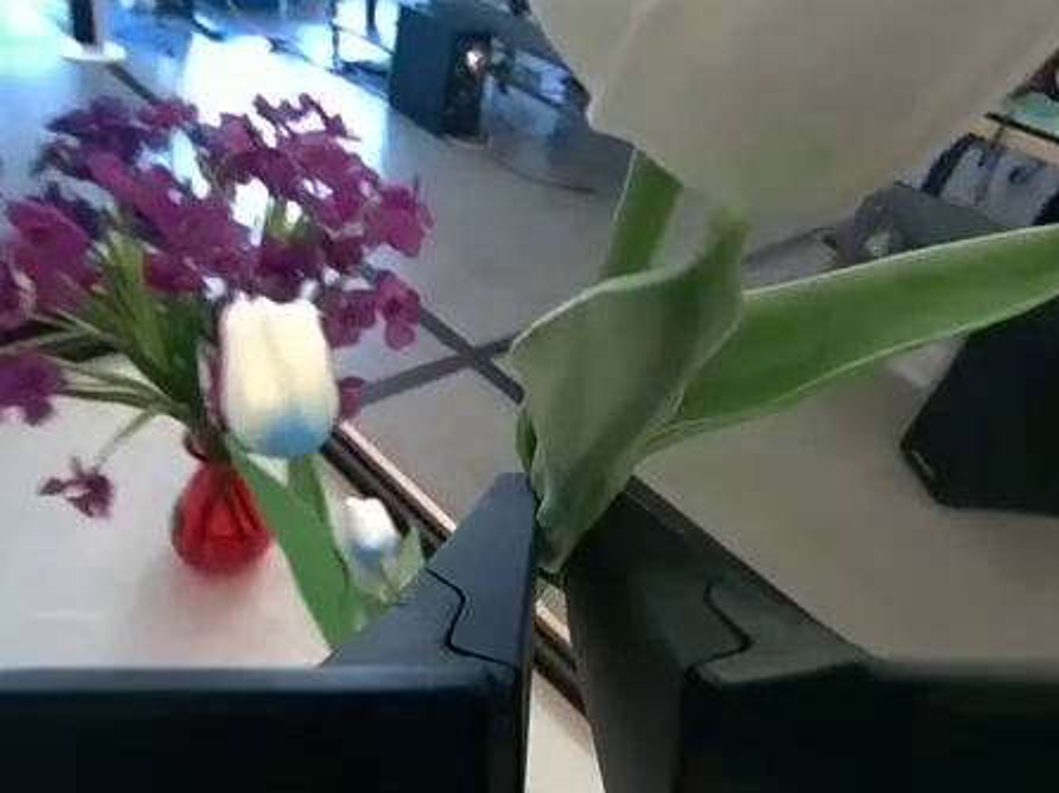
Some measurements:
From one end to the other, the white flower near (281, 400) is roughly 36 millimetres.
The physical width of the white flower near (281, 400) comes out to 26 millimetres.
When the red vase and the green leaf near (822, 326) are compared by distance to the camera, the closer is the green leaf.
